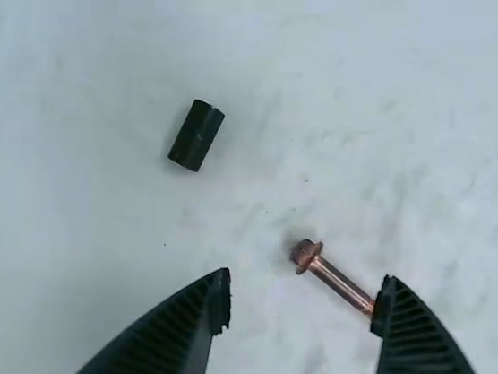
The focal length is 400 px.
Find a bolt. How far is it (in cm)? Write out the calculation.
Location: (335, 277)
Edge pixels: (293, 248), (369, 295)
Size in pixels = sqrt((369 - 293)^2 + (295 - 248)^2) = 89 px
Actual size: about 5.0 cm
Depth = focal length * actual size / size in pixels = 400 * 5.0 / 89 = 22.5 cm
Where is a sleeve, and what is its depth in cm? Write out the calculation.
Location: (196, 134)
Edge pixels: (182, 165), (210, 105)
Size in pixels = sqrt((210 - 182)^2 + (165 - 105)^2) = 66 px
Actual size: about 3.6 cm
Depth = focal length * actual size / size in pixels = 400 * 3.6 / 66 = 21.8 cm
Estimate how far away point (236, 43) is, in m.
0.229
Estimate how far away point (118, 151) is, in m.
0.236
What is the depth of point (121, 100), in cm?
23.4
